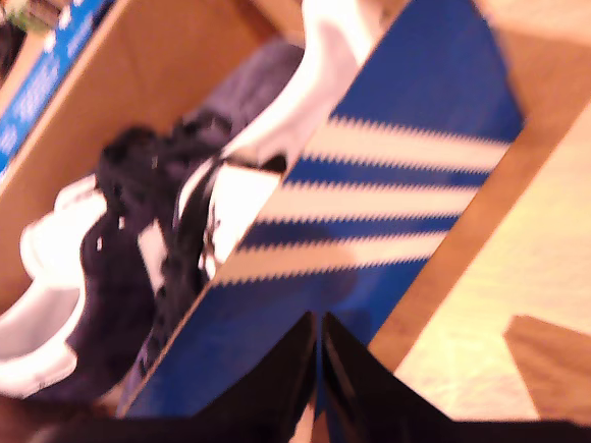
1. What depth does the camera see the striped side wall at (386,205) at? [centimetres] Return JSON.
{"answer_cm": 17.9}
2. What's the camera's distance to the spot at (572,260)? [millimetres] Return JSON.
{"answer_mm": 192}
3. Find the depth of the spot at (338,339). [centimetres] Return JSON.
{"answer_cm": 11.0}
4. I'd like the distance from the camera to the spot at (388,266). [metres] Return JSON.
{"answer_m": 0.201}
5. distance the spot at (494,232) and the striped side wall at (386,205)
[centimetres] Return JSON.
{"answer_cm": 6.9}
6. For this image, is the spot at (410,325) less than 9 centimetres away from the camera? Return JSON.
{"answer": false}
